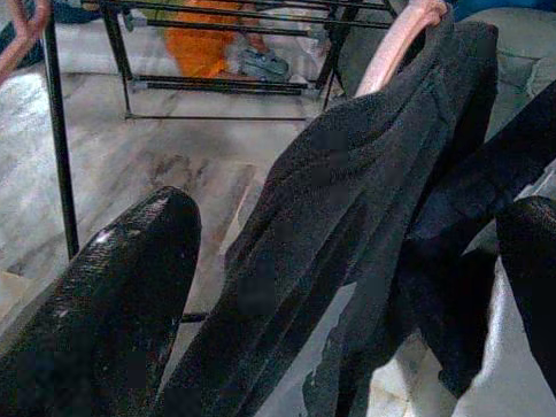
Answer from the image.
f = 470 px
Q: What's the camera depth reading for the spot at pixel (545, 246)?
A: 8.1 cm
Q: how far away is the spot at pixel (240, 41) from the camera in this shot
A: 130.7 cm
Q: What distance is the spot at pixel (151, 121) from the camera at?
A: 122.5 cm
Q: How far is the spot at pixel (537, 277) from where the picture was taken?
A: 8.5 cm
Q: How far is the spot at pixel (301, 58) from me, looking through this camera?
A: 137.0 cm
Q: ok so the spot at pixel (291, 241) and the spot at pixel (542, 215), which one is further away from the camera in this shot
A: the spot at pixel (291, 241)
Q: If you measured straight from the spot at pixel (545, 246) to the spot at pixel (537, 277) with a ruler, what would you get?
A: 0.7 cm
